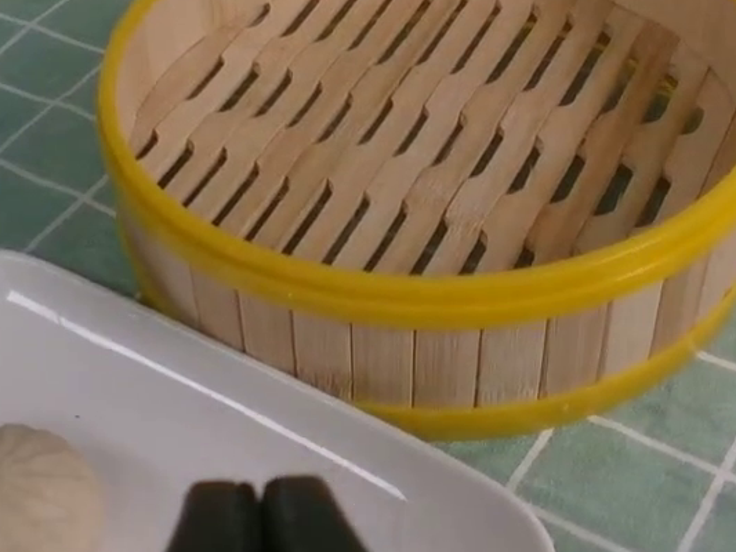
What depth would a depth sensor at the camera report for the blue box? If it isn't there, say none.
none
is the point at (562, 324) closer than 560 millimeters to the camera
Yes.
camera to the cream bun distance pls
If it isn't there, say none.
322 millimeters.
